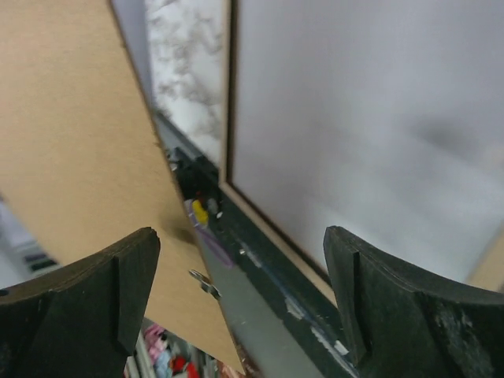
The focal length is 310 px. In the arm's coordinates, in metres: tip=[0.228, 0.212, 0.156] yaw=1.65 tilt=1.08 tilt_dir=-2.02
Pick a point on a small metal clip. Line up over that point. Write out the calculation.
Small metal clip: at (207, 287)
Spot straight below the gripper: (415, 174)
Gap right in the image ≈ -0.015 m
Gap up in the image ≈ -0.039 m
Image right, in the arm's axes = (cos(yaw), sin(yaw)) = (cos(1.65), sin(1.65)) = (-0.079, 0.997)
Image up, in the arm's axes = (-sin(yaw), cos(yaw)) = (-0.997, -0.079)
Move = gap right × image right + gap up × image up = -0.015 × (-0.079, 0.997) + (-0.039) × (-0.997, -0.079) = (0.040, -0.012) m
Goal = tip + move = (0.228, 0.212) + (0.040, -0.012) = (0.268, 0.200) m
Distance to move = √(0.040² + (-0.012)²) = 0.042 m
Lined up to begin with (within 0.02 m)? 0.042 ≥ 0.02, so no
